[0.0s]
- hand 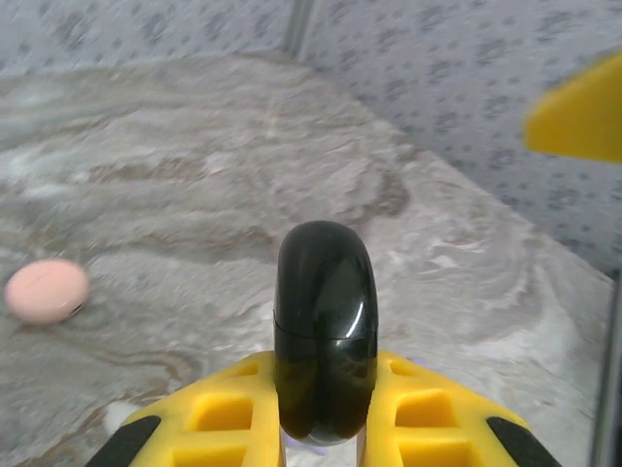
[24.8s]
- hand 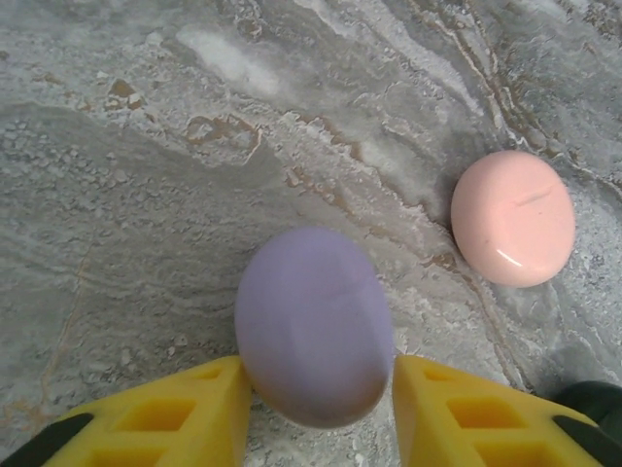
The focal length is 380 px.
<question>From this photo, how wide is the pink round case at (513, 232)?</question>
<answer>Probably around 4.6 cm.</answer>
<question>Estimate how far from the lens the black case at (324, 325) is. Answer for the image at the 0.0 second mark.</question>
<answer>About 6.7 cm.</answer>
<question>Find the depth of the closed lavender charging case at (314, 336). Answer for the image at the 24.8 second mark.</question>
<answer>The camera is 7.8 cm from the closed lavender charging case at (314, 336).</answer>
